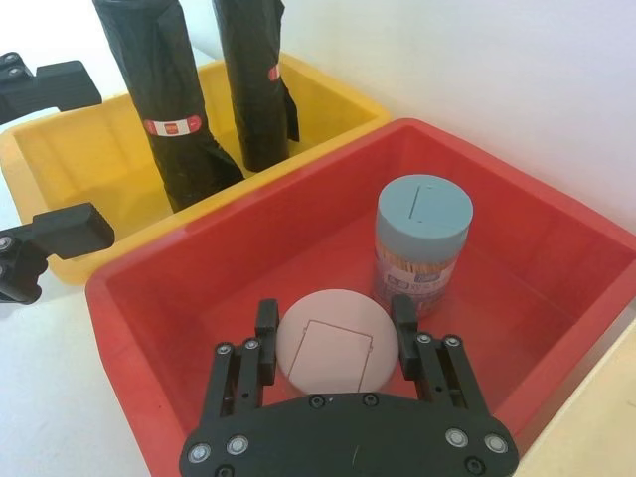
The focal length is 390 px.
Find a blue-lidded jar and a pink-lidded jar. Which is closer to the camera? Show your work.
Blue-lidded jar: pixel (422, 234), depth ≈ 18.7 cm
Pink-lidded jar: pixel (333, 348), depth ≈ 15.1 cm
Comparison: 15.1 < 18.7
Answer: pink-lidded jar
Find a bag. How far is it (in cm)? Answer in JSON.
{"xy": [164, 89], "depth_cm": 21.4}
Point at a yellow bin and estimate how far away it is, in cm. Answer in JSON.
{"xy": [90, 164], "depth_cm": 32.1}
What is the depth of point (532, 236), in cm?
23.5
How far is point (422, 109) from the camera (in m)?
0.32
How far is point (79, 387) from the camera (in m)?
0.23
